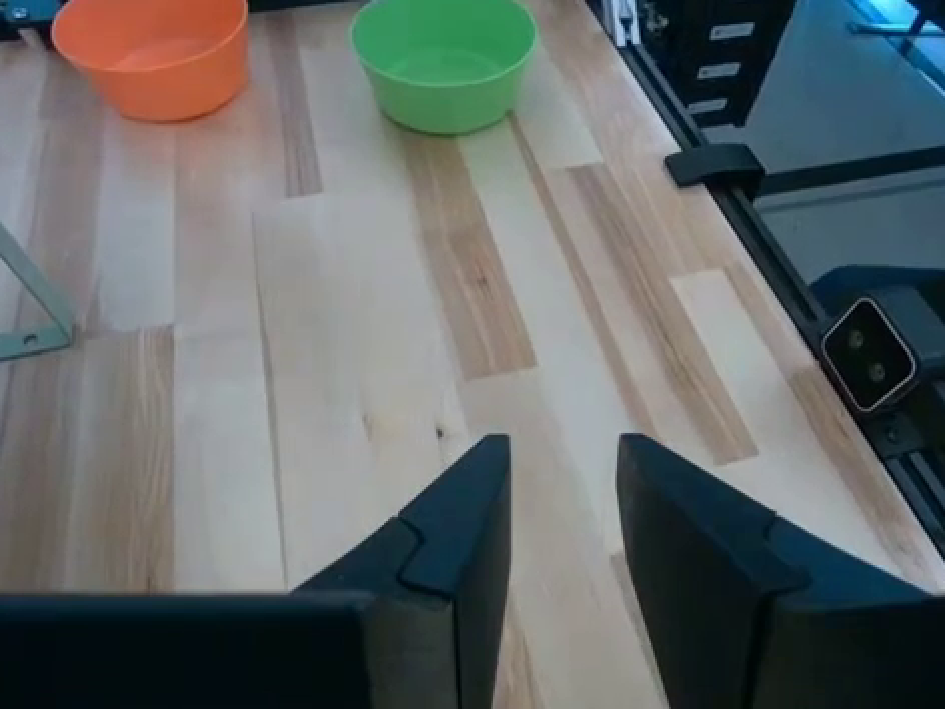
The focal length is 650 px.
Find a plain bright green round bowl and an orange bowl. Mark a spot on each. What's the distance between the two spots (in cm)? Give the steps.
Plain bright green round bowl: at (445, 39), depth ≈ 46.4 cm
Orange bowl: at (151, 41), depth ≈ 46.1 cm
Difference across the image ≈ 21.1 cm
Depth difference = 46.4 - 46.1 = 0.3 cm
Total distance = sqrt(difference across the image^2 + depth difference^2) = sqrt(21.1^2 + 0.3^2) = 21.1 cm
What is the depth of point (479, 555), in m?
0.07
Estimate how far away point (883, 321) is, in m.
0.29
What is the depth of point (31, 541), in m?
0.28
